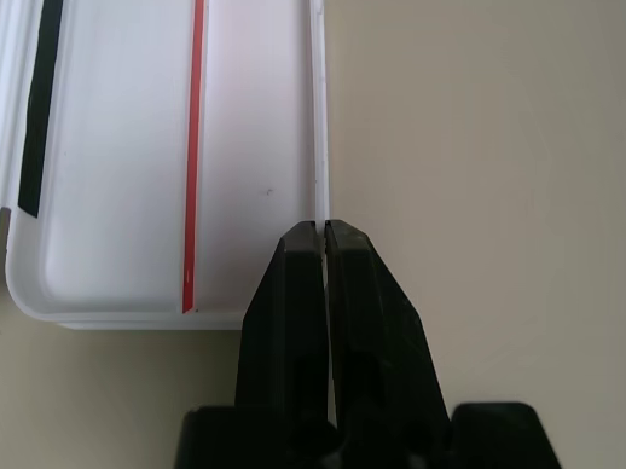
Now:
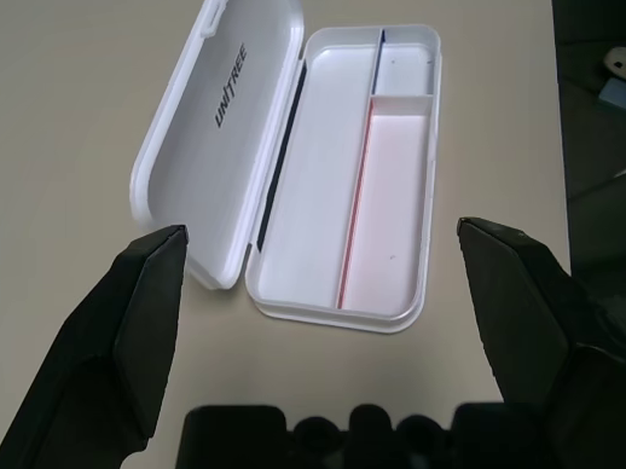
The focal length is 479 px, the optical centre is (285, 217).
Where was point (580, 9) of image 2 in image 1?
out of view
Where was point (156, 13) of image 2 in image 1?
out of view
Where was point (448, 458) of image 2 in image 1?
on the gripper
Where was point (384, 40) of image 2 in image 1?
out of view
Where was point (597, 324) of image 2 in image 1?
on the gripper
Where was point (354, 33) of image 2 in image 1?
out of view
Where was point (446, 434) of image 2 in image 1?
on the gripper
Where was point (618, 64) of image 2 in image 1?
out of view
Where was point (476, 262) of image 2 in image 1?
on the gripper
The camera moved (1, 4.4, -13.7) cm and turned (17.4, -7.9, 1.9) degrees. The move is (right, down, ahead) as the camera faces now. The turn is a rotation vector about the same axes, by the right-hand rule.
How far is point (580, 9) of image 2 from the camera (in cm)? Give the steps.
In image 1: out of view, so can't triangulate
Estimated depth ~ 128.3 cm
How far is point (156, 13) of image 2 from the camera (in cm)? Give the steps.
In image 1: out of view, so can't triangulate
Estimated depth ~ 39.2 cm
